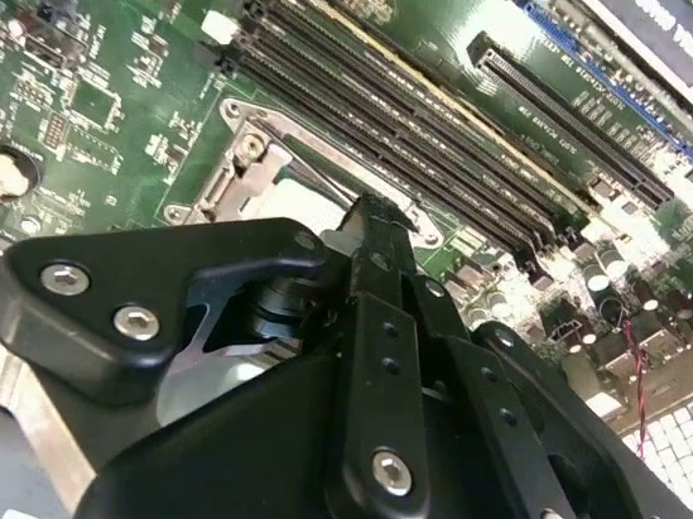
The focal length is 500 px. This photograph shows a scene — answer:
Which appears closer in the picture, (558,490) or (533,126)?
(558,490)

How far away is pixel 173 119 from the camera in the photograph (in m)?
0.186

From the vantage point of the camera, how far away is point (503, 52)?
0.520 feet

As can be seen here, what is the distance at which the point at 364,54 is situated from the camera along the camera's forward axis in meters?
0.164

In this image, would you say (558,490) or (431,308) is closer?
(558,490)

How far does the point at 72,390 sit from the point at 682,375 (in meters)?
0.229

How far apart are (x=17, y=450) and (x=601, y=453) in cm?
9.8

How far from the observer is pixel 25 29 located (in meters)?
0.159

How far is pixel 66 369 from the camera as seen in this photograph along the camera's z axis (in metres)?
0.066

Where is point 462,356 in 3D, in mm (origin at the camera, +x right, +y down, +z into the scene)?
(22, 18, 95)

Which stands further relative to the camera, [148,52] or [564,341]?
[564,341]

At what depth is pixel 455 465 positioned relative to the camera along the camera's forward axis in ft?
0.254

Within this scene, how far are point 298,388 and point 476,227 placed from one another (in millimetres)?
139

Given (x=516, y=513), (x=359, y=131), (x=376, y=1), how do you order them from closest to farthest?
(x=516, y=513), (x=376, y=1), (x=359, y=131)

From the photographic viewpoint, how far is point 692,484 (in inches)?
7.38

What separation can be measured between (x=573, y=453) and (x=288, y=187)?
0.436ft

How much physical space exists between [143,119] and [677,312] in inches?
9.06

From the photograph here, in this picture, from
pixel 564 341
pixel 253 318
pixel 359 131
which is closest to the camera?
pixel 253 318

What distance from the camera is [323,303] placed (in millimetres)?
112

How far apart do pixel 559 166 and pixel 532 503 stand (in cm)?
14.7

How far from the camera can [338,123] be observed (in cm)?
17.8

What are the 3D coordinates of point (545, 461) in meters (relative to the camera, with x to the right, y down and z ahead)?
(0.031, 0.031, 0.077)

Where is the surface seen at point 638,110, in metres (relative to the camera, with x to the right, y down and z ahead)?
(0.098, -0.050, 0.168)
